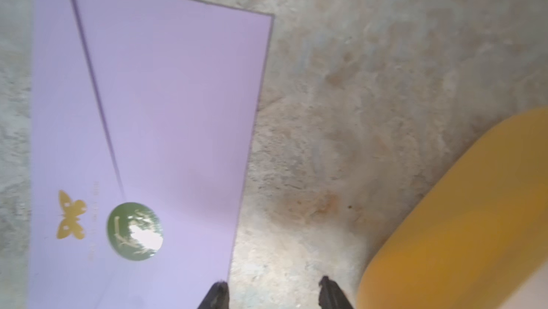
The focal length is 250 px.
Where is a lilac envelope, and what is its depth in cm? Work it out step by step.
Location: (148, 64)
Edge pixels: (31, 163), (245, 170)
Size in the image = sqrt((245 - 31)**2 + (170 - 163)**2) = 214 px
Physical size ~ 11.3 cm
Depth = focal length * physical size / size in the image = 250 * 11.3 / 214 = 13.2 cm
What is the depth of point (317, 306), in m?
0.14
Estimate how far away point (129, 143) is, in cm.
12.8
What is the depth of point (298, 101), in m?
0.12
